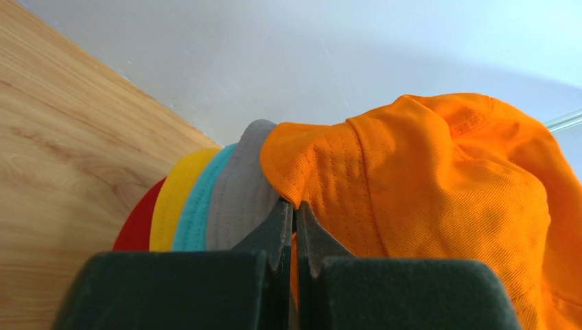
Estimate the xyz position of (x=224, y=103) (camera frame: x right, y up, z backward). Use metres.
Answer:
(-0.107, 0.096, -0.442)

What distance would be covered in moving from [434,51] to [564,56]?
1.058 ft

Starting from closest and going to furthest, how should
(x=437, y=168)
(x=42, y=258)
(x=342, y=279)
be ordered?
(x=342, y=279) → (x=437, y=168) → (x=42, y=258)

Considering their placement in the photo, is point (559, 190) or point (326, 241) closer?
point (326, 241)

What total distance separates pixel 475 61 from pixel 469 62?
0.01 meters

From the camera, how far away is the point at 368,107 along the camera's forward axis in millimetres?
554

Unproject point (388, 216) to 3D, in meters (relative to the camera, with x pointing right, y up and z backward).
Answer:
(0.043, -0.022, -0.138)

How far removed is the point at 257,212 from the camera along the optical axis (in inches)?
5.33

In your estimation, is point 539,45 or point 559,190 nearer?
point 559,190

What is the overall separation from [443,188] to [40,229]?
10.35 inches

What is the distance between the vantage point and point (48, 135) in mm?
240

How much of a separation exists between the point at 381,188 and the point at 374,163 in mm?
13

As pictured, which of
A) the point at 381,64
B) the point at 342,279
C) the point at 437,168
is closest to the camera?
the point at 342,279

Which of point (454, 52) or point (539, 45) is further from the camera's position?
point (539, 45)

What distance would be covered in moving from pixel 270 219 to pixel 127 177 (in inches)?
10.03

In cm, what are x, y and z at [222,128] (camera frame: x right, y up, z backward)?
(-12.4, 6.5, -49.4)

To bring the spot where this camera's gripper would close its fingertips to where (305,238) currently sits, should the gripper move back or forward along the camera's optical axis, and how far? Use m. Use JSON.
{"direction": "back", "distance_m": 0.058}

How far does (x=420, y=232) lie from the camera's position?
0.13 m

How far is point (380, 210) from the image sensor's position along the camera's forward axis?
0.14 meters

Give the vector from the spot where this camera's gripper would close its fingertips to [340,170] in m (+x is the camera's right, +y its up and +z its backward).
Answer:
(0.022, 0.017, 0.006)

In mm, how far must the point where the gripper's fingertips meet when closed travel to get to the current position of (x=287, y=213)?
33

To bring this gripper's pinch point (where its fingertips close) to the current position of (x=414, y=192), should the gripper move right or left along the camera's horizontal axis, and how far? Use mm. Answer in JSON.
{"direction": "right", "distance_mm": 56}

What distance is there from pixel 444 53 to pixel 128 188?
49.2cm

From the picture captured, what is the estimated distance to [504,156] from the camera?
0.18 m

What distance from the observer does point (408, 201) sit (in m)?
0.14

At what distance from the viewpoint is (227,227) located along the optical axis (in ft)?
0.44

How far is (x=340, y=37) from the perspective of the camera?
15.43 inches
